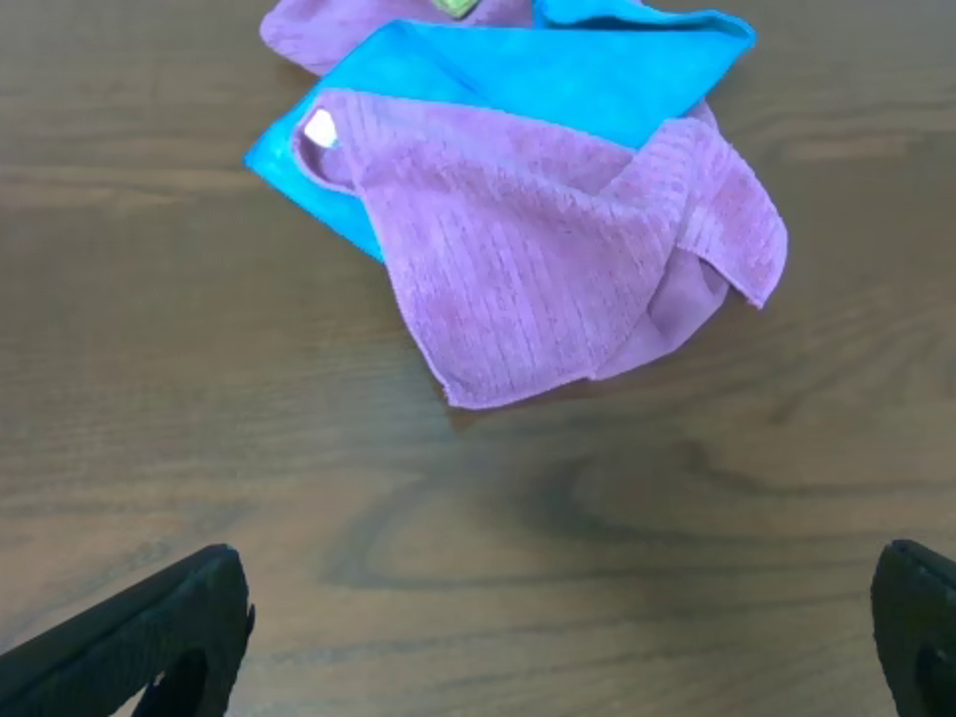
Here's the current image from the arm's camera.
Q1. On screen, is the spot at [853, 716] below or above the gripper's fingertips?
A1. The spot at [853, 716] appears below the gripper's fingertips in the image.

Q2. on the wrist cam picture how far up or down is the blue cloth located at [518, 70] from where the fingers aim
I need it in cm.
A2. A correction of 6.6 centimetres up.

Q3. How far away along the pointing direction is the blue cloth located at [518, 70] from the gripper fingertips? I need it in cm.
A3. Roughly 34.9 centimetres ahead of the tips.

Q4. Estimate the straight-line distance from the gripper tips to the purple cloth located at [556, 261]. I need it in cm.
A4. My estimate: 25.4 centimetres.

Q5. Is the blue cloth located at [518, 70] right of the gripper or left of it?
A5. The blue cloth located at [518, 70]? left.

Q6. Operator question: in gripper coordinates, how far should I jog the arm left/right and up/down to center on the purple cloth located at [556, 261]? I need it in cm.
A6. Move 0.2 centimetres right and 2.4 centimetres down.

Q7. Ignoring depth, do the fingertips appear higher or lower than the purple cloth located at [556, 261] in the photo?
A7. The fingertips are lower in the photo.

